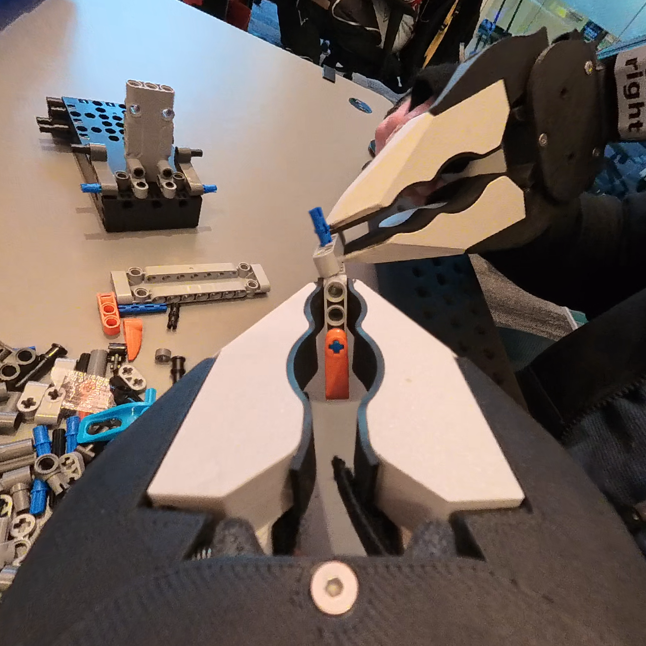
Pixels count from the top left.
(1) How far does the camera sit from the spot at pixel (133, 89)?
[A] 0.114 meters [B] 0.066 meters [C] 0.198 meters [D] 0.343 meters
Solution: C
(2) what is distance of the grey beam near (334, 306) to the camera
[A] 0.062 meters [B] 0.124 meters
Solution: B
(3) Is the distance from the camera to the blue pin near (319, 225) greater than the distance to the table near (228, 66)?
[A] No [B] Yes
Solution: A
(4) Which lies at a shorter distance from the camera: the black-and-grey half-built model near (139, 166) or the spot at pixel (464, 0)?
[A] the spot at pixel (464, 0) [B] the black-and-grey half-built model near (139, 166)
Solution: B
